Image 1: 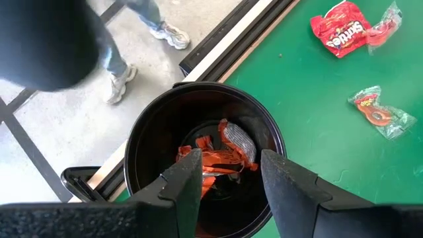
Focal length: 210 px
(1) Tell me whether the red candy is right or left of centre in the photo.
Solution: Right
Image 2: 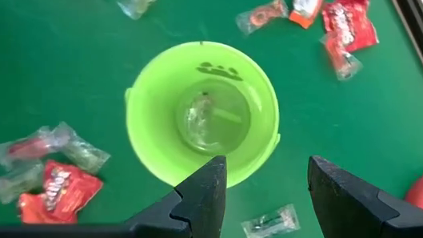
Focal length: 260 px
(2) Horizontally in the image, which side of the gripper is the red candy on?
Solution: Left
